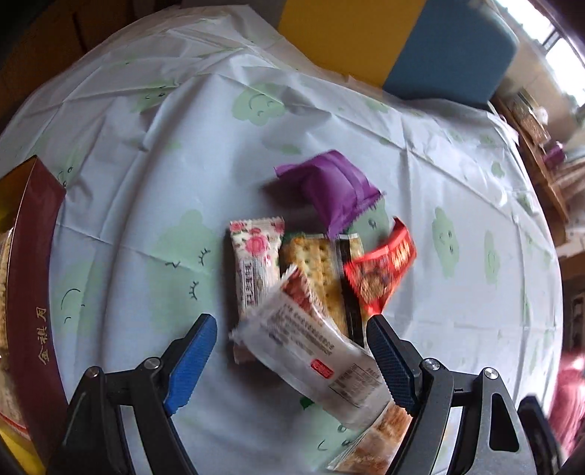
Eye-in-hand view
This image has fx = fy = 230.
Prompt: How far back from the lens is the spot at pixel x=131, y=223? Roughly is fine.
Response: The camera sees the spot at pixel x=131, y=223 at a depth of 12 cm.

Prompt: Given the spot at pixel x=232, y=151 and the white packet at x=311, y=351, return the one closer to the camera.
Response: Of the spot at pixel x=232, y=151 and the white packet at x=311, y=351, the shallower in depth is the white packet at x=311, y=351.

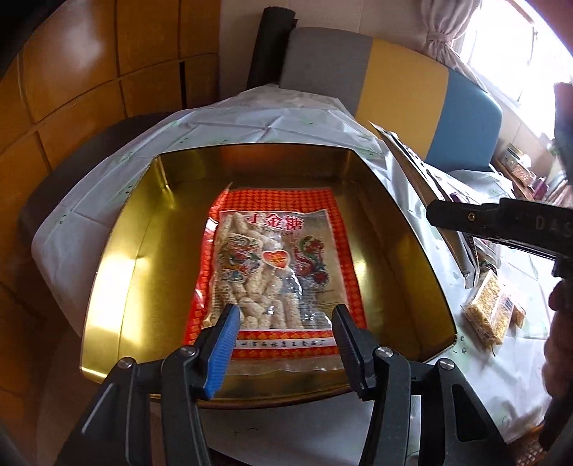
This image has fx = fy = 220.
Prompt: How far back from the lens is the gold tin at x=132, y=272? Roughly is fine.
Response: The camera sees the gold tin at x=132, y=272 at a depth of 19 cm.

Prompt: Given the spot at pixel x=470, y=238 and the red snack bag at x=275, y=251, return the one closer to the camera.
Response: Of the spot at pixel x=470, y=238 and the red snack bag at x=275, y=251, the shallower in depth is the spot at pixel x=470, y=238.

